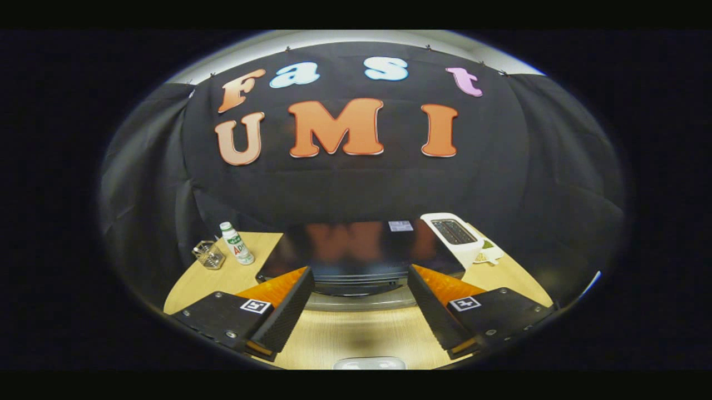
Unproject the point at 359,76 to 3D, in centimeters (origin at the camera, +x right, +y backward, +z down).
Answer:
(-0.5, -50.4, -55.8)

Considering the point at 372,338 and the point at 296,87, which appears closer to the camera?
the point at 372,338

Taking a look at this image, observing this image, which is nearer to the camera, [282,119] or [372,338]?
[372,338]

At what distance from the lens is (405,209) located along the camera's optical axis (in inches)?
30.19

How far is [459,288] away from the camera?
0.317 ft

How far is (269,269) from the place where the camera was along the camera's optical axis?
0.926ft

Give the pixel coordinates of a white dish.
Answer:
[370,364]

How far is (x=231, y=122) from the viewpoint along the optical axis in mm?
563

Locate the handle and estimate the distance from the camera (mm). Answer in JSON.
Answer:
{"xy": [359, 289], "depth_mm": 255}

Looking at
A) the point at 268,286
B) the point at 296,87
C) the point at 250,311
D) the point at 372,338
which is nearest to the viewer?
the point at 250,311

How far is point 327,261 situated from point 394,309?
0.226 metres

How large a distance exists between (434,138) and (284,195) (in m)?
0.674

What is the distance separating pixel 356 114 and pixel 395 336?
763mm

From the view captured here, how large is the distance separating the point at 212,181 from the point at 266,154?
15.19 inches

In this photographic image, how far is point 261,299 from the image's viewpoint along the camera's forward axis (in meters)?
0.088

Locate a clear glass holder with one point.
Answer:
(208, 254)

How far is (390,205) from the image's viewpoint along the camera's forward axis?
0.756 meters

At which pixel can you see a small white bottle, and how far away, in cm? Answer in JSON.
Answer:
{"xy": [236, 243], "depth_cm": 48.8}

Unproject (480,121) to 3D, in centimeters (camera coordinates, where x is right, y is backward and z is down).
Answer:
(51.7, -57.6, -42.5)

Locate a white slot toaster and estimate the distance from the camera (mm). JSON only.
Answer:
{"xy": [453, 236], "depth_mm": 442}

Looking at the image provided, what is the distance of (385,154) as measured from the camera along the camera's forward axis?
2.151 feet

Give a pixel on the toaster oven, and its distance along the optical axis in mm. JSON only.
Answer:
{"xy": [356, 250], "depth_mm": 341}

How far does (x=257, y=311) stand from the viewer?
67 millimetres
